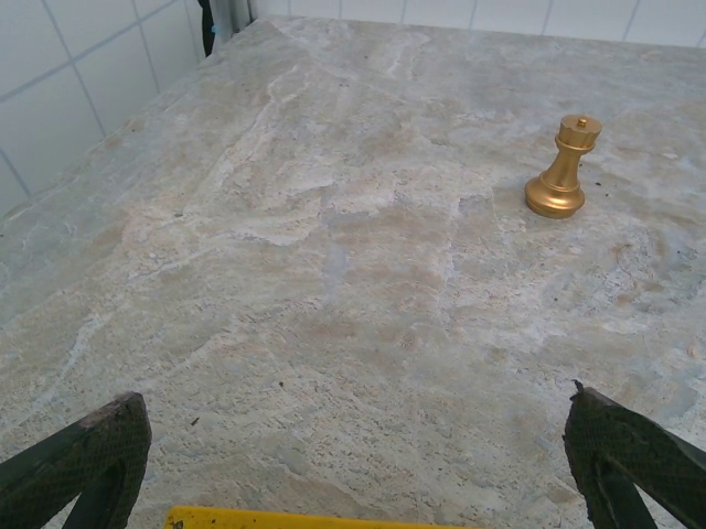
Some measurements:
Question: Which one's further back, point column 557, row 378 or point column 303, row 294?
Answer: point column 303, row 294

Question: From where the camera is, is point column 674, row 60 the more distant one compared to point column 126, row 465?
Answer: Yes.

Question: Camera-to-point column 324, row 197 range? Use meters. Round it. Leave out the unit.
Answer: 0.23

